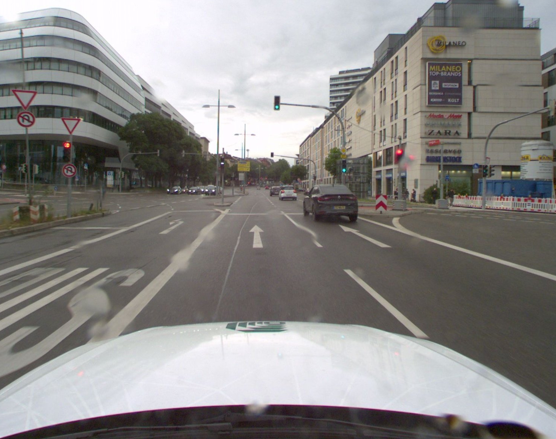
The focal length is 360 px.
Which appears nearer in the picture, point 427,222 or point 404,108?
point 427,222

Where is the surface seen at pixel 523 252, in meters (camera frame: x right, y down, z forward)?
(5.37, 0.68, 8.62)

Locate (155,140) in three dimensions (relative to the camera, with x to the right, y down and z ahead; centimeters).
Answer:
(-2596, -1646, 7366)

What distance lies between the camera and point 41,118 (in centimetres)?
5142

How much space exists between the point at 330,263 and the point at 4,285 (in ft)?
18.6

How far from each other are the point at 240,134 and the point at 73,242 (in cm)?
6750

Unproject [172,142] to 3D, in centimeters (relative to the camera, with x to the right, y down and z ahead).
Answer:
(-2214, -1578, 7330)

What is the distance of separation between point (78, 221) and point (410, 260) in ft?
45.0

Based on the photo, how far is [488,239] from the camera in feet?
35.0

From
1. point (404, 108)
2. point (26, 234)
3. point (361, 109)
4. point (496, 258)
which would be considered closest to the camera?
point (496, 258)

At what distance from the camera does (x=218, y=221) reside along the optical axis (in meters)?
15.3

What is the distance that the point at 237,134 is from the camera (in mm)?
74391

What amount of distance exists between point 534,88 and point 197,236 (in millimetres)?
50463

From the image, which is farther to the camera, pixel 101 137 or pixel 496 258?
pixel 101 137

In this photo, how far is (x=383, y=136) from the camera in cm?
5898

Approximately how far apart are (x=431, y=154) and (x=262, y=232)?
129 ft

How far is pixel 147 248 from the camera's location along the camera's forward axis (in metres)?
8.89

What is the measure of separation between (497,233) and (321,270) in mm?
7545

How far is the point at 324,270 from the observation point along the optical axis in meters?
6.86

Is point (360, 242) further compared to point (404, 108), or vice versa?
point (404, 108)

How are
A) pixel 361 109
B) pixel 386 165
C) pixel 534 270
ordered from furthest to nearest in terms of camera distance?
pixel 361 109
pixel 386 165
pixel 534 270

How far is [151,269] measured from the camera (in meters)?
6.73

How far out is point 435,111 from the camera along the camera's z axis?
44986mm
